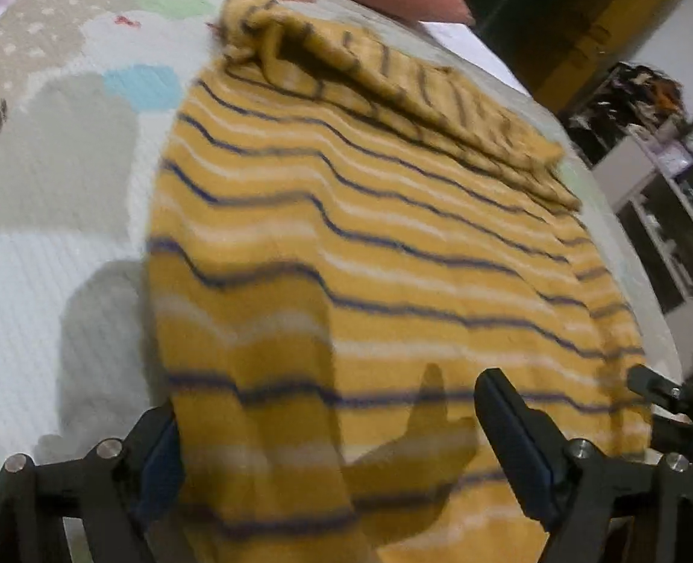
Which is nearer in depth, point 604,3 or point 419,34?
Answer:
point 419,34
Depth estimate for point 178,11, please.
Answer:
24.4 cm
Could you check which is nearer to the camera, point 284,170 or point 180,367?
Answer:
point 180,367
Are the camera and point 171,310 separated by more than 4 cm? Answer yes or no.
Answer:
yes
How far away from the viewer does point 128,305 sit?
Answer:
10.8 cm
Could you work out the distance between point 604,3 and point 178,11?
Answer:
313.2 cm
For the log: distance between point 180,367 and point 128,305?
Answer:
3.4 cm
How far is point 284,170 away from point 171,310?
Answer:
9.1 cm
